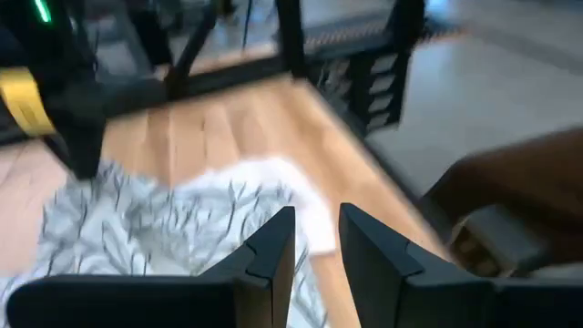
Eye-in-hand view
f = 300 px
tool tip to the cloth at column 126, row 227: 20.5 cm
